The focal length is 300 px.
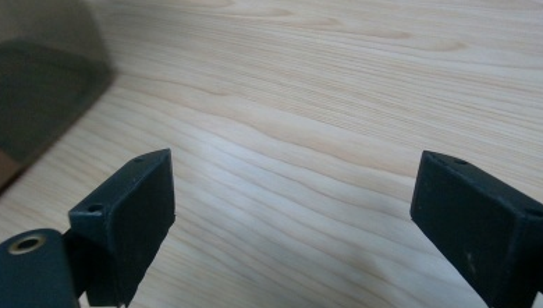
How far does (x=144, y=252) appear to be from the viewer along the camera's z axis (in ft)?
0.245

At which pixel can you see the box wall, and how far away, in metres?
(29,77), 0.197 metres

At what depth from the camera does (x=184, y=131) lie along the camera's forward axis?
0.533 ft

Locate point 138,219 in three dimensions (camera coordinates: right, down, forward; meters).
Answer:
(-0.032, 0.016, 0.072)

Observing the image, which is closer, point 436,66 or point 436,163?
point 436,163

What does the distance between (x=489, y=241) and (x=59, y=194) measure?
17.0 cm

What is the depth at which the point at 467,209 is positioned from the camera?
76 millimetres

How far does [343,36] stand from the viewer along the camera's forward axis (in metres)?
0.205

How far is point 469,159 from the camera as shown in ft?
0.471

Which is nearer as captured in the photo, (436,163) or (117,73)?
(436,163)

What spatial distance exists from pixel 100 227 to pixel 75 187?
10.4 centimetres

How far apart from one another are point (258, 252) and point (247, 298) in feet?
0.058

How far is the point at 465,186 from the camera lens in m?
0.076

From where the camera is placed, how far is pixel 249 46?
8.05 inches

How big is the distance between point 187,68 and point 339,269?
149mm

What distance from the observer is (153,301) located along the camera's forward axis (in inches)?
4.48

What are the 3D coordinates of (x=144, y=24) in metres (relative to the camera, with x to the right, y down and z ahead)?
(-0.098, -0.100, 0.228)

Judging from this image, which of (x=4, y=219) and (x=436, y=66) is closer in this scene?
(x=4, y=219)
